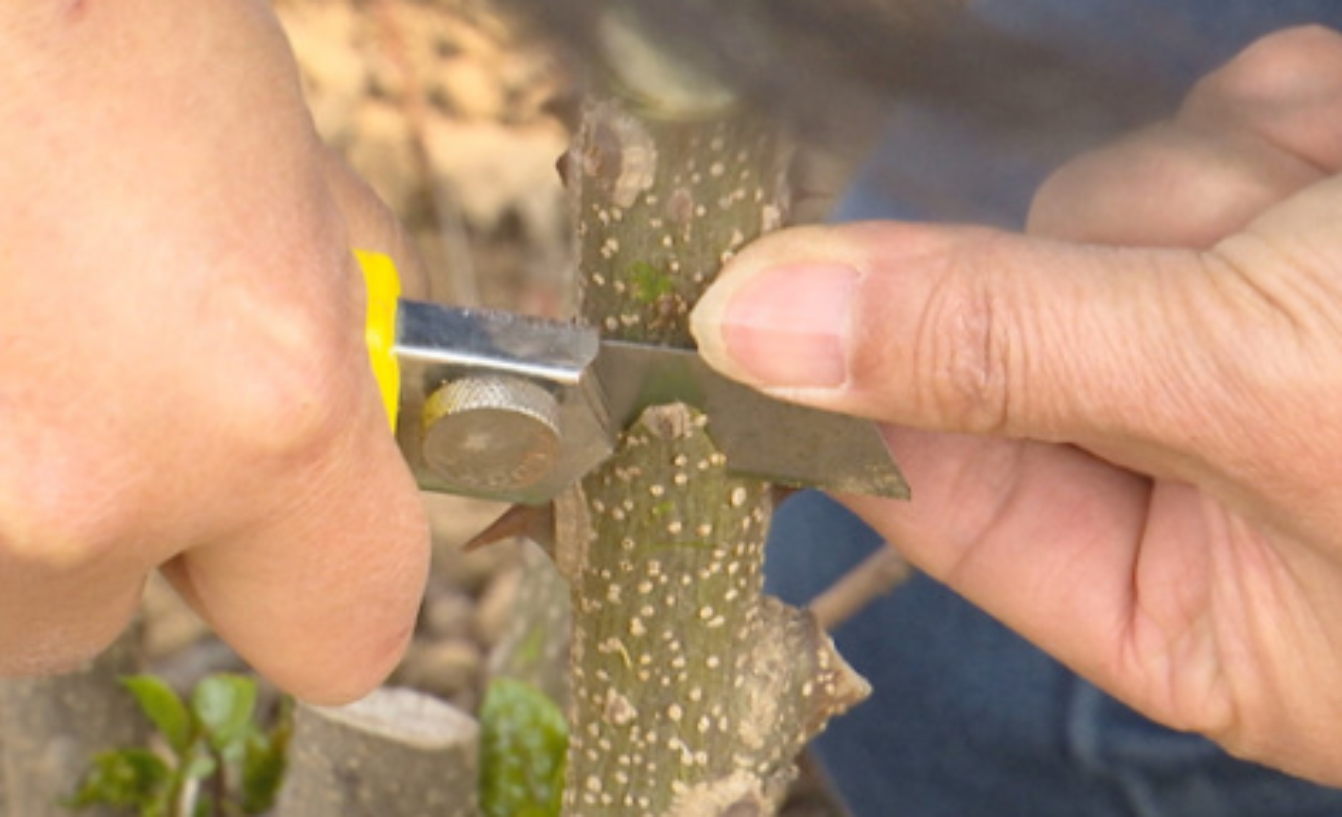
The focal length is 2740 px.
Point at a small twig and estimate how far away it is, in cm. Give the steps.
Position in the image: (861, 588)
Edge pixels: (815, 619), (903, 557)
Span in the image = sqrt((903 - 815)^2 + (619 - 557)^2) = 108 px
Physical span ≈ 1.7 cm
Depth = focal length * physical span / span in the image = 2740 * 1.7 / 108 = 43.1 cm
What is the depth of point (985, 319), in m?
0.301
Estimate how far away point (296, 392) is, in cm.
26.4
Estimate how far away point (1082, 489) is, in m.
0.353
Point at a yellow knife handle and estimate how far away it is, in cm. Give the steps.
Position in the image: (381, 324)
Edge pixels: (375, 253), (392, 432)
Span in the image = sqrt((392 - 375)^2 + (432 - 253)^2) = 180 px
Physical span ≈ 1.9 cm
Depth = focal length * physical span / span in the image = 2740 * 1.9 / 180 = 28.9 cm
